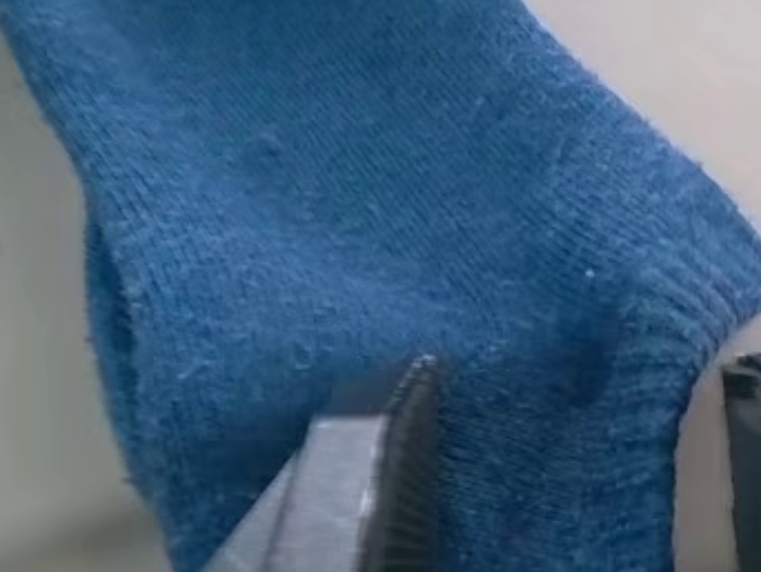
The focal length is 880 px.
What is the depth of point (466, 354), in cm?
10.4
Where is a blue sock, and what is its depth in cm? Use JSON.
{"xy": [348, 165], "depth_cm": 12.2}
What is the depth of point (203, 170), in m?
0.116
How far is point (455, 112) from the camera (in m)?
0.126
